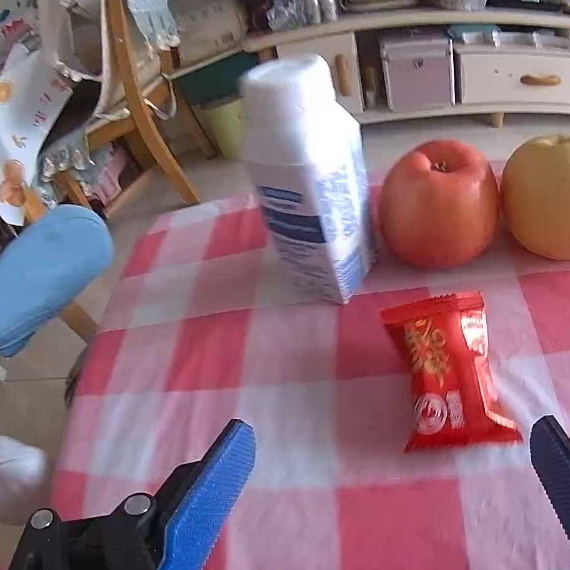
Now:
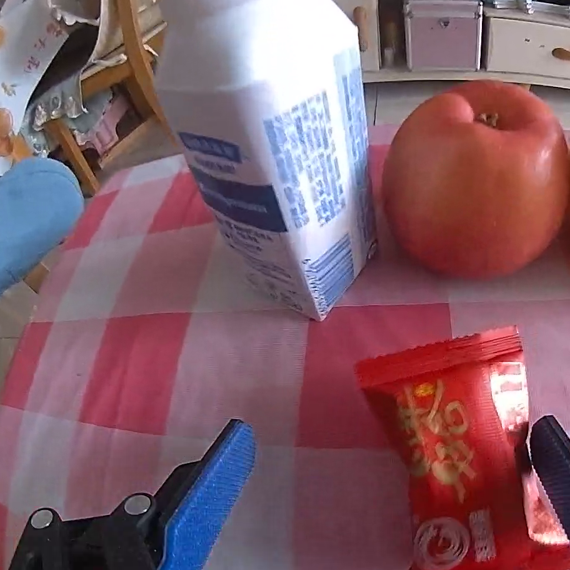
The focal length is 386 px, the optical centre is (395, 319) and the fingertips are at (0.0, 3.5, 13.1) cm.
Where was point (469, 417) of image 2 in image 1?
[446, 337]
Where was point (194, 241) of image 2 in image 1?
[245, 262]
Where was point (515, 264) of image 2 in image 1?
[466, 257]
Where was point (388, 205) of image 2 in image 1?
[383, 227]
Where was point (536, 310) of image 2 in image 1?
[488, 285]
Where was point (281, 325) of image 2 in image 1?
[318, 310]
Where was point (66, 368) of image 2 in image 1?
[148, 357]
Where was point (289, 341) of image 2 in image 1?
[325, 319]
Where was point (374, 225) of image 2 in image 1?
[375, 241]
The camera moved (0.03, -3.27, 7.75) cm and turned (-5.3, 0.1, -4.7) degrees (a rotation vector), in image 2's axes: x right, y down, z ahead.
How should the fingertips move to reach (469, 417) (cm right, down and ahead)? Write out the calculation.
Same point in image 1: (446, 337)
Lens distortion: small
Corrected for the turn = (446, 337) rotated by (5.3, -0.1, 4.7) degrees = (445, 305)
Parallax in y = 305 − 417 = -112 px
Pixels from centre = 305 − 319 = -14 px
Depth = (focal length × move down − pixels from centre × move ahead) ÷ parallax = (386 × (-3.27) − (-14) × 7.75) ÷ (-112) = (-1262.22 − (-108.5)) ÷ (-112) = -1153.72 ÷ (-112) = 10.3 cm
Right of the camera = (x − centre x) × depth ÷ focal length = (469 − 395) × 10.3 ÷ 386 = 2.0 cm
Down from the camera = (y − centre y) × depth ÷ focal length = (417 − 319) × 10.3 ÷ 386 = 2.6 cm
From the fingertips = (right, down, depth) − fingertips = (2.0, 2.6, 10.3) − (0.0, 3.5, 13.1) = (2.0, -0.9, -2.8) cm
Would closing now pinch that exact spot? maybe
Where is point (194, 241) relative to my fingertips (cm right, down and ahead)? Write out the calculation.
Same point in image 1: (245, 262)
Lens distortion: too large to triangulate
Depth ≈ 17.9 cm
Right of the camera ≈ -10.6 cm
Down from the camera ≈ -4.1 cm
From the fingertips = (right, down, depth) − fingertips = (-10.6, -4.1, 17.9) − (0.0, 3.5, 13.1) = (-10.6, -7.6, 4.8) cm
Would closing now pinch that exact spot? no
